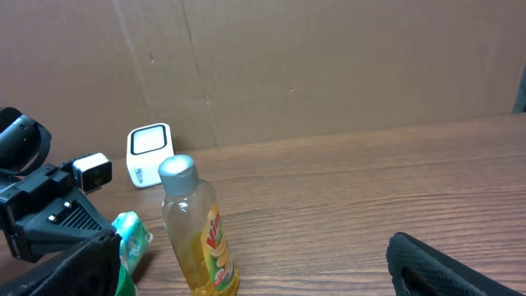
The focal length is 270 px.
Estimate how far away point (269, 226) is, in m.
0.375
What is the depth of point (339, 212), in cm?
37.9
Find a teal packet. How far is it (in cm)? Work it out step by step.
Position in the image: (132, 230)
Endpoints: (128, 212), (139, 260)
Size in the image = sqrt((139 - 128)**2 + (260 - 212)**2) = 49 px
Actual size ~ 5.9 cm
Depth = focal length * actual size / size in the image = 270 * 5.9 / 49 = 32.5 cm
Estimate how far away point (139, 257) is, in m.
0.317
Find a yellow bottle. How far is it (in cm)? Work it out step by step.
Position in the image: (191, 208)
Endpoints: (168, 236), (221, 220)
Size in the image = sqrt((221 - 168)**2 + (236 - 220)**2) = 55 px
Actual size ~ 4.9 cm
Depth = focal length * actual size / size in the image = 270 * 4.9 / 55 = 24.1 cm
